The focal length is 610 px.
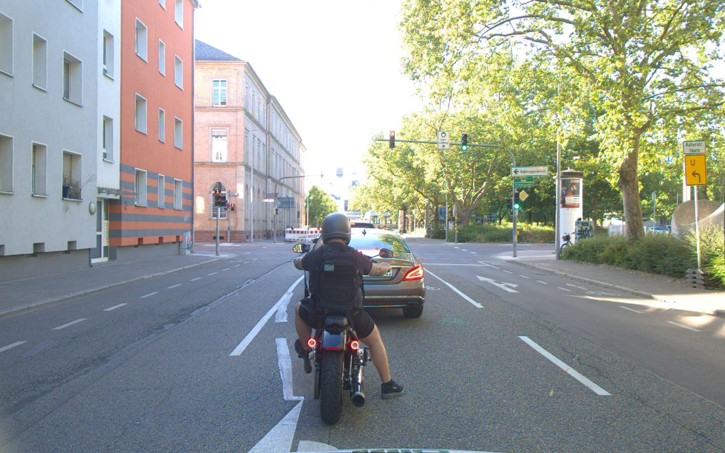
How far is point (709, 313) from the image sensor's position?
453 inches

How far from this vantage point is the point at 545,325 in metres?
9.48

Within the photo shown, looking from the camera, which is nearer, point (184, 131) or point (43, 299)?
point (43, 299)

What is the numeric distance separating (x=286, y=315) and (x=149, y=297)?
4.50m

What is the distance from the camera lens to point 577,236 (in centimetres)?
2723

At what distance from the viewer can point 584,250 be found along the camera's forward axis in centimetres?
2396

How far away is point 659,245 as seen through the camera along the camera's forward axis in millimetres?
18081

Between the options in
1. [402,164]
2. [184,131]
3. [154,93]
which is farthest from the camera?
[402,164]

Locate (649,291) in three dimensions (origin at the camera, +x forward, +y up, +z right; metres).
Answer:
(14.67, -1.57, 6.76)

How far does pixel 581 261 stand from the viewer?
24201 millimetres

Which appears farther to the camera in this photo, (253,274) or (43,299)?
(253,274)

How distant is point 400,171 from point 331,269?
6594 cm

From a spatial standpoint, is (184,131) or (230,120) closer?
(184,131)

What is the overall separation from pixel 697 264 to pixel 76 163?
1796 cm

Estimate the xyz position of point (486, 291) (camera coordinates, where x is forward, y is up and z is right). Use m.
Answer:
(14.29, -1.55, 2.76)

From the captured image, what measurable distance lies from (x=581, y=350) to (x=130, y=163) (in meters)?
19.3

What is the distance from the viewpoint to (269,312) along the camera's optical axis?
1071 cm

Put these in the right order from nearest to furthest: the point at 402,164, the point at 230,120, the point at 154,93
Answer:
the point at 154,93 < the point at 230,120 < the point at 402,164

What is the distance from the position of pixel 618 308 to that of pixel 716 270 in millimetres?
4550

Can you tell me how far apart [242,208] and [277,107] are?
1950 cm

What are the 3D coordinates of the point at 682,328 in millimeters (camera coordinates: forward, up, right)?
(9472, -1567, 4881)

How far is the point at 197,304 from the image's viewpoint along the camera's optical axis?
12.1 metres

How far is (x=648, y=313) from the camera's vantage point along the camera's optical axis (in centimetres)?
1113
